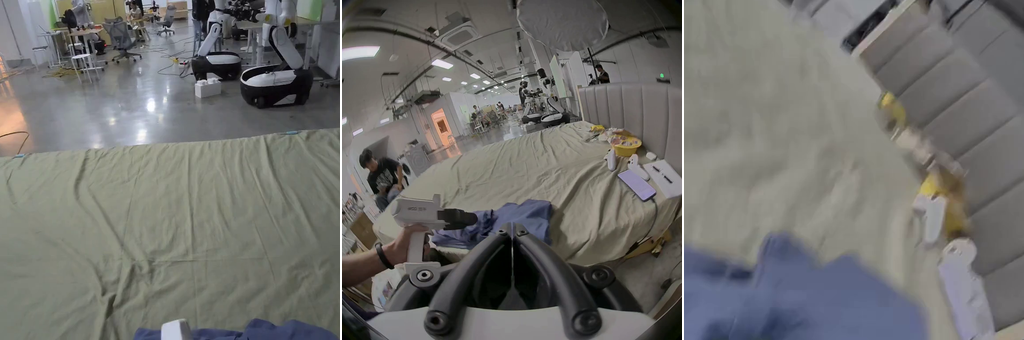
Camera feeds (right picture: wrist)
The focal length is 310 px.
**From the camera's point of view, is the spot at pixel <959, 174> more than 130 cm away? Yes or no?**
No.

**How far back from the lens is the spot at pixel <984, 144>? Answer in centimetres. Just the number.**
88.7

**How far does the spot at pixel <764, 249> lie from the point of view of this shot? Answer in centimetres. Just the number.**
21.2

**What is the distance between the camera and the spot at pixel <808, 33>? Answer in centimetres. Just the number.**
87.7

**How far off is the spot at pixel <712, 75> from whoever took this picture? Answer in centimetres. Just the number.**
29.4

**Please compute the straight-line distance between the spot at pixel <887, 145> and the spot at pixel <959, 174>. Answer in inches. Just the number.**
9.2

